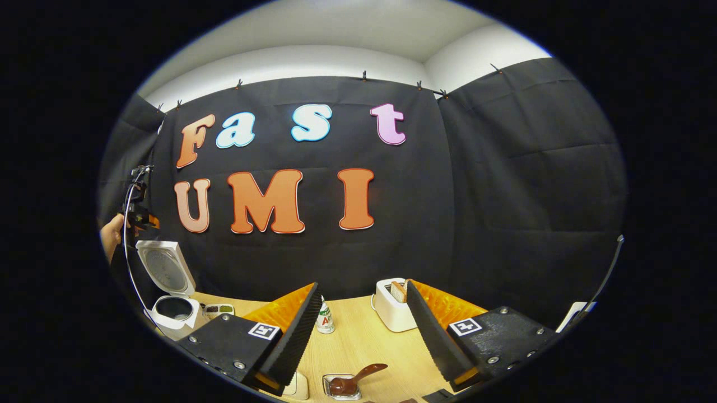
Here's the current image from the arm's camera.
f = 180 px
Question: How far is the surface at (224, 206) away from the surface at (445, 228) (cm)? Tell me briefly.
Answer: The surface at (224, 206) and the surface at (445, 228) are 113 cm apart.

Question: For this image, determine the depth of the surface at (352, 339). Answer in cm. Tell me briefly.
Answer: Looking through the camera, the surface at (352, 339) is about 43 cm away.

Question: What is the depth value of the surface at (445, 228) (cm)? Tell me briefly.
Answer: From where the picture was taken, the surface at (445, 228) is about 90 cm away.

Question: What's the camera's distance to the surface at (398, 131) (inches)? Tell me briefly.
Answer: From where the picture was taken, the surface at (398, 131) is about 33 in away.

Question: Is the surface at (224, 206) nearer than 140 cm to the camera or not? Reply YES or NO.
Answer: YES

